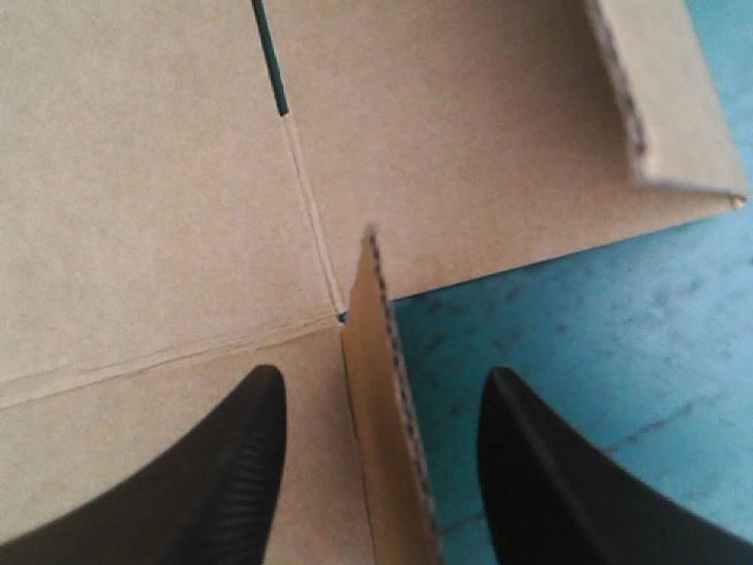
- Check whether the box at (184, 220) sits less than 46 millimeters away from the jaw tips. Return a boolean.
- false
